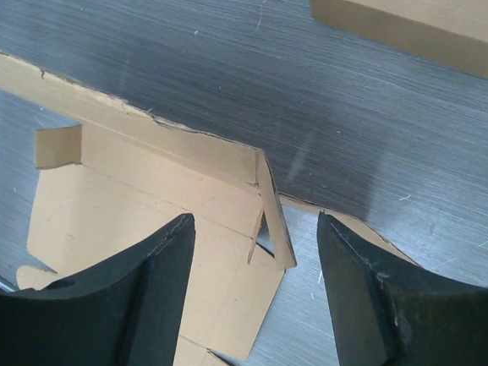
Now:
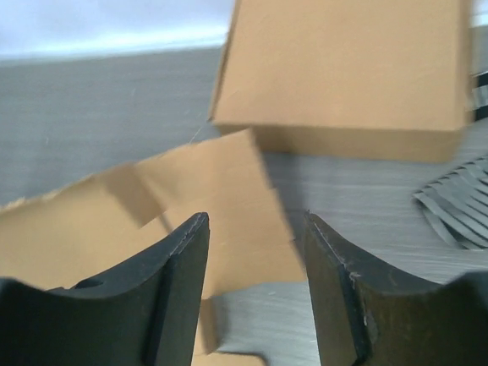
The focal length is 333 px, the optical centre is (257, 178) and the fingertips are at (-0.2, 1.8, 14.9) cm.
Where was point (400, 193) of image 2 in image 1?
out of view
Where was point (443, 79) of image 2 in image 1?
out of view
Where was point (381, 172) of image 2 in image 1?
[481, 93]
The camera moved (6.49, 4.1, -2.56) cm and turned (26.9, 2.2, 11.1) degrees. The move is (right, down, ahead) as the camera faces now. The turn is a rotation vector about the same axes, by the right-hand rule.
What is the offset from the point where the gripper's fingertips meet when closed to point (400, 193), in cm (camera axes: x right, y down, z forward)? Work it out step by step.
In image 1: out of view, so can't triangulate
Depth by eye ≈ 35.9 cm
Right of the camera = (x - centre x) · depth / focal length = (400 - 257) · 35.9 / 333 = 15.4 cm
Down from the camera = (y - centre y) · depth / focal length = (193 - 178) · 35.9 / 333 = 1.6 cm
From the fingertips = (right, down, depth) - fingertips = (15.4, 1.6, 35.9) - (-0.2, 1.8, 14.9) = (15.6, -0.2, 21.0) cm
Between the fingers? no
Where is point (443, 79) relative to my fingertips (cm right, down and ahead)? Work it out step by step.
In image 1: out of view, so can't triangulate
Depth by eye ≈ 31.5 cm
Right of the camera ≈ 17.8 cm
Down from the camera ≈ -9.4 cm
From the fingertips = (right, down, depth) - fingertips = (17.8, -9.4, 31.5) - (-0.2, 1.8, 14.9) = (18.0, -11.2, 16.6) cm
Between the fingers? no
